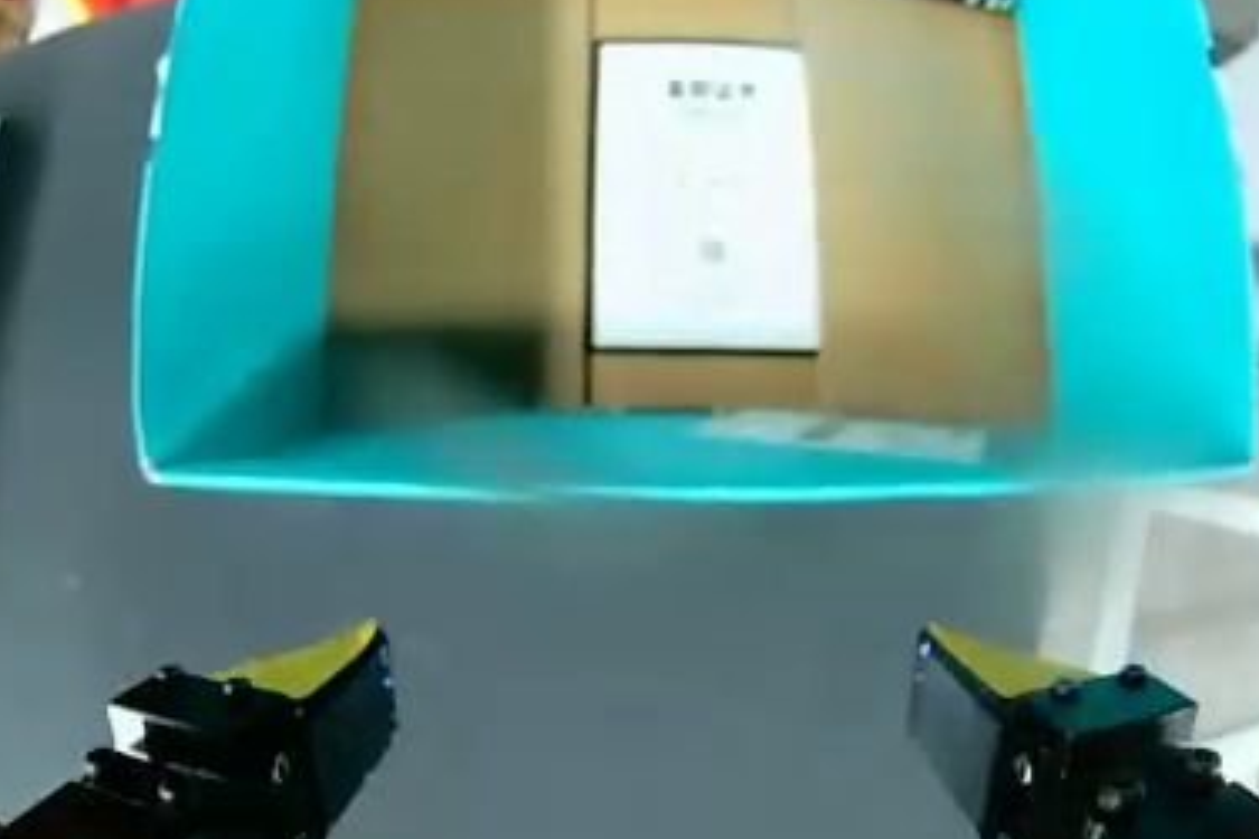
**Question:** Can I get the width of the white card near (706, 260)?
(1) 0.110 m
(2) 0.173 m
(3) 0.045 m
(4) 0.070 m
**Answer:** (1)

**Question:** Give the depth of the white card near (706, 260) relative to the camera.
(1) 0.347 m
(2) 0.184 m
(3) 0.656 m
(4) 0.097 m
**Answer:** (1)

